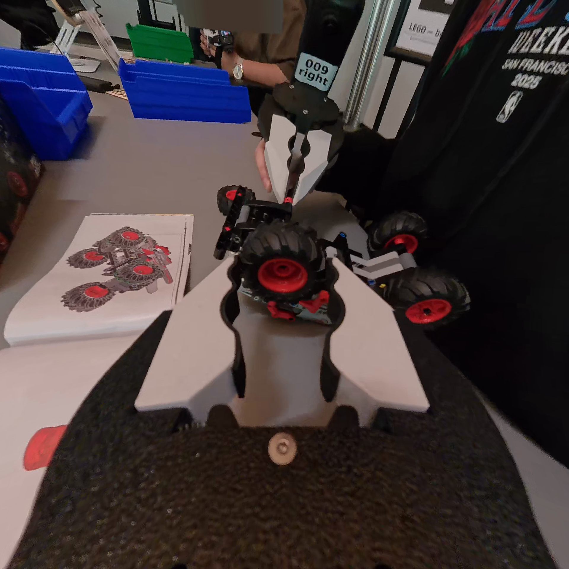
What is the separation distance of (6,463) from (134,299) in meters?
0.123

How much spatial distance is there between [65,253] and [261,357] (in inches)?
9.60

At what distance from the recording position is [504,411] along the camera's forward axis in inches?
8.18

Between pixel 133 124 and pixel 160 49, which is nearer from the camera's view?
pixel 133 124

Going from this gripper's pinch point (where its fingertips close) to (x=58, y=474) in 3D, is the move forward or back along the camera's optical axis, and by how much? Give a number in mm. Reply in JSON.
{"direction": "back", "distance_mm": 103}

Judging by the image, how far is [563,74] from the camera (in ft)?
0.478

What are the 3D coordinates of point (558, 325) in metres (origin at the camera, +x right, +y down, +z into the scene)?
(0.180, 0.027, 0.157)

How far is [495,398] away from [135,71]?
3.268ft

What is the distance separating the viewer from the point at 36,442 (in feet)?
0.491

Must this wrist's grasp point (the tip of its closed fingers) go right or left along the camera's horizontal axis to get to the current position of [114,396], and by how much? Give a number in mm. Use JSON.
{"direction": "left", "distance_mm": 45}

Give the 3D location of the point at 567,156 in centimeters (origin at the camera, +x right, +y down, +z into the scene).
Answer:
(16.7, -7.6, 14.1)

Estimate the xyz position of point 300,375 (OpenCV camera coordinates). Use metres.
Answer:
(0.014, 0.078, 0.206)

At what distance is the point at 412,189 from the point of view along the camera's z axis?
0.266 m

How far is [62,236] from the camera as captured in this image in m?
0.277

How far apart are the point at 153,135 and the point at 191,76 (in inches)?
13.75

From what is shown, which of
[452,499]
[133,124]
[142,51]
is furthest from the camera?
[142,51]

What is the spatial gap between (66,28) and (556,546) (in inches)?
60.34

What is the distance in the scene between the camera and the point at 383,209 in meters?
0.323

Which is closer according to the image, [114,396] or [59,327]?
[114,396]

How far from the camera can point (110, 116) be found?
53.8 centimetres

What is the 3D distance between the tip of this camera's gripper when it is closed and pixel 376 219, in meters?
0.252

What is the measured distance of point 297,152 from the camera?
0.270m

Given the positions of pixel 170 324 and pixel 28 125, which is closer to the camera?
pixel 170 324

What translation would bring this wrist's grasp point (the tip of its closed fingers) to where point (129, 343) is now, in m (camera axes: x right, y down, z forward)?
(-0.127, 0.063, 0.043)

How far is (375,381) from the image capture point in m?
0.068

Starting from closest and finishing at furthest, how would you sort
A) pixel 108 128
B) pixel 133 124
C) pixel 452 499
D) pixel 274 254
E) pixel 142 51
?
pixel 452 499
pixel 274 254
pixel 108 128
pixel 133 124
pixel 142 51

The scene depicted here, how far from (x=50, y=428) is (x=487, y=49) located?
1.421ft
